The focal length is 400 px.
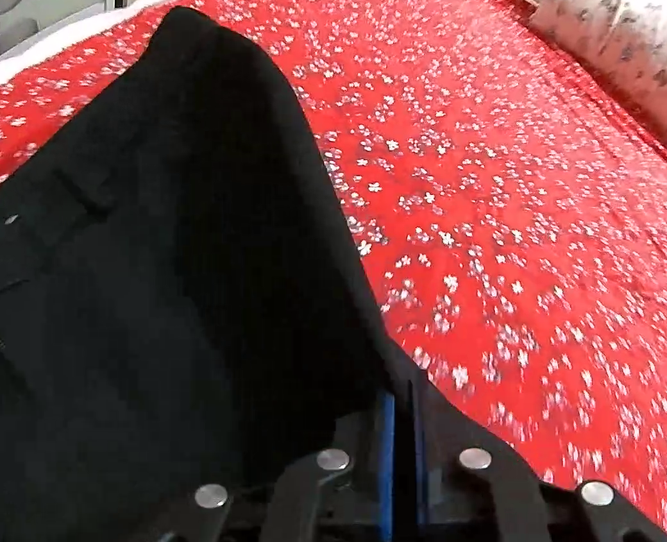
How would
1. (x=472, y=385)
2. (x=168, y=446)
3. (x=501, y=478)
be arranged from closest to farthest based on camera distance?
(x=501, y=478), (x=168, y=446), (x=472, y=385)

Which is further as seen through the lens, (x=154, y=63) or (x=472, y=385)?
(x=472, y=385)

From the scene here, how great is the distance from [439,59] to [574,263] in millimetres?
313

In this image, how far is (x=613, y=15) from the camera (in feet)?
1.892

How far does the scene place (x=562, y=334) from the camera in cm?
27.2

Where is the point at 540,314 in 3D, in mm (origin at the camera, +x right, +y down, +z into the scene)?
(159, 34, 276)

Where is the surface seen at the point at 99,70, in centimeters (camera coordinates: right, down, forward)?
(-21.8, -17.7, 27.6)

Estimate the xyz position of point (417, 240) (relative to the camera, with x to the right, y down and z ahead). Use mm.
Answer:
(61, -23, 281)

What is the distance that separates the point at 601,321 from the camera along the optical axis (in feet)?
0.960

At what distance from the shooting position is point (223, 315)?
0.503 ft

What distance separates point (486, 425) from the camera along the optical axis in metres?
0.219

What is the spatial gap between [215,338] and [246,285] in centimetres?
2.4

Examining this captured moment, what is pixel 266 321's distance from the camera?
0.147m

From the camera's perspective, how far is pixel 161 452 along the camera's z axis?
12.6 cm

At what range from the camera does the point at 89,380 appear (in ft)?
0.427

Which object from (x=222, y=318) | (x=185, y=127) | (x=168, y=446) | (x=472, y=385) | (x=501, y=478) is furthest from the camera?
(x=472, y=385)

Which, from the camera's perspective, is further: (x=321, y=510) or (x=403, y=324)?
(x=403, y=324)

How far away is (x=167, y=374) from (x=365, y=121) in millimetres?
274

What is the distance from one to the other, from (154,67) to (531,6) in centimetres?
108.6

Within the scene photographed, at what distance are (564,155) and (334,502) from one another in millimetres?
504

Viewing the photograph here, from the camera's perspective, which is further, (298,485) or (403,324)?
(403,324)

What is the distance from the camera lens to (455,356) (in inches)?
9.46
